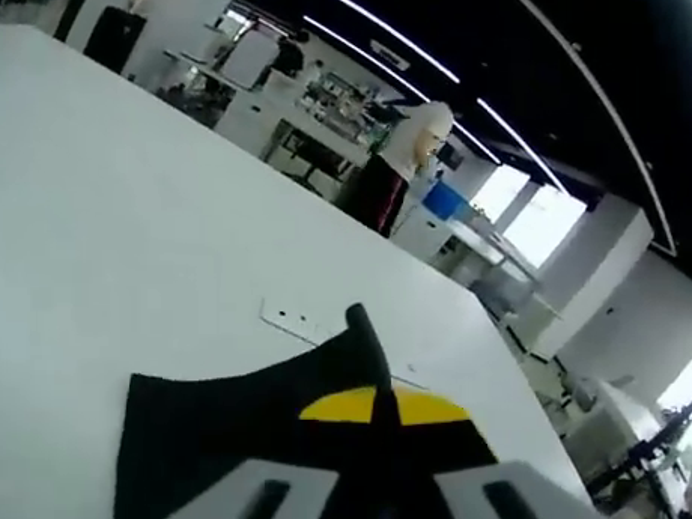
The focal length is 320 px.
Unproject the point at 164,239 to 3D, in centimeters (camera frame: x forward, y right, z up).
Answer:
(38.9, -25.3, 2.6)

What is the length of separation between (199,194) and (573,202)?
6.097 metres

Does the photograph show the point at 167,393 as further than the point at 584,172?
No

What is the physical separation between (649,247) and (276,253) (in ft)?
19.187

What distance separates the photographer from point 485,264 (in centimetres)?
302.5

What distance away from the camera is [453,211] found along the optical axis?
102.71 inches

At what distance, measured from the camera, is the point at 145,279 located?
31.6 cm

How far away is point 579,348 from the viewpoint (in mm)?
3884

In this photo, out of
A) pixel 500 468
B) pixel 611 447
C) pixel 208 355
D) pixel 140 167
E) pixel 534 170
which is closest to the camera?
pixel 500 468

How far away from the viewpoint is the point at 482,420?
0.477 meters

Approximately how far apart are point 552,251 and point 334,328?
17.921 ft

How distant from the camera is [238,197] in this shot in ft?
2.042

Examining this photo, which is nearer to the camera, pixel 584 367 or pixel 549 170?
pixel 584 367

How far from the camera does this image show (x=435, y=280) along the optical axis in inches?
38.63

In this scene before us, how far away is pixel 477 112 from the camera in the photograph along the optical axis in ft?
17.554

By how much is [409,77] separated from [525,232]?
12.598 feet

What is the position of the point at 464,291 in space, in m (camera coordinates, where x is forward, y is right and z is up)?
(1.102, 0.431, -0.117)

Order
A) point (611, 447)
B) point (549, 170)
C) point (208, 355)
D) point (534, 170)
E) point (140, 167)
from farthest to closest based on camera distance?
point (534, 170), point (549, 170), point (611, 447), point (140, 167), point (208, 355)

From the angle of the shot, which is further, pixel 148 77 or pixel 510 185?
pixel 510 185

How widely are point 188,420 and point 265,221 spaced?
45.5cm

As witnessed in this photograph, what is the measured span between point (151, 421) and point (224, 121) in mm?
2211

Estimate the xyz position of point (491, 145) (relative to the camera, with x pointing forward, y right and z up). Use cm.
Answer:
(549.7, 282.3, 227.4)

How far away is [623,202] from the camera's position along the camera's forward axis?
127.00 inches
